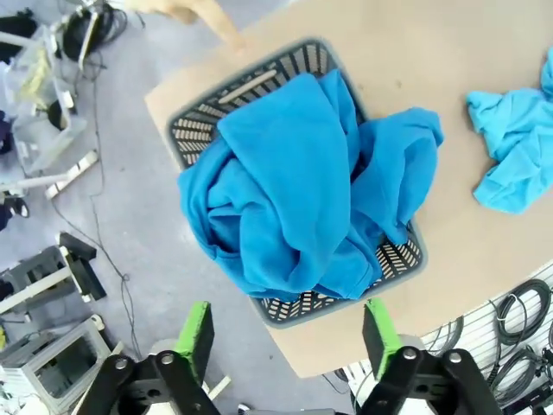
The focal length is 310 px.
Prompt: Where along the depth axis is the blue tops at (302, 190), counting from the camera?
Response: Approx. 25.3 centimeters.

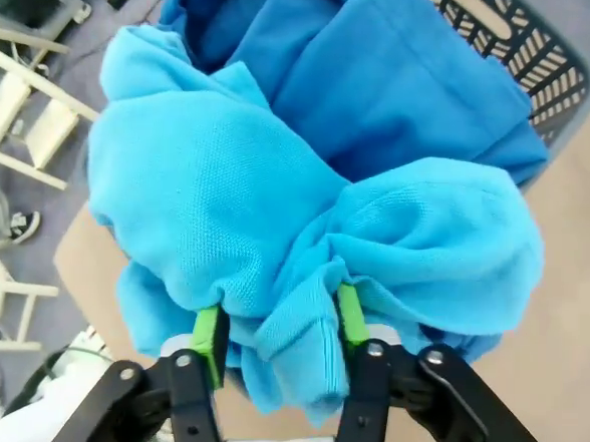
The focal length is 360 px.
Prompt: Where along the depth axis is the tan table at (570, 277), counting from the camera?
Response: Approx. 26.8 centimeters.

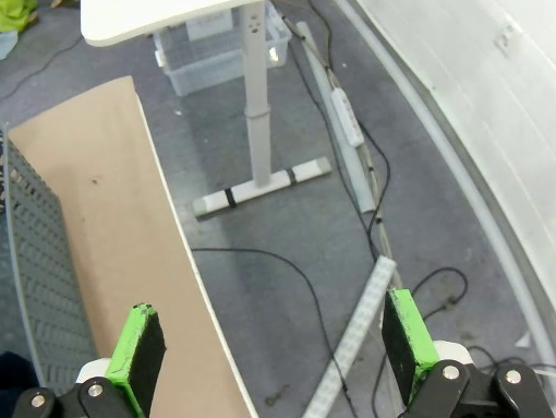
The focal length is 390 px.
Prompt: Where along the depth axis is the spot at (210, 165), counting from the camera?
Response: Approx. 143.4 centimeters.

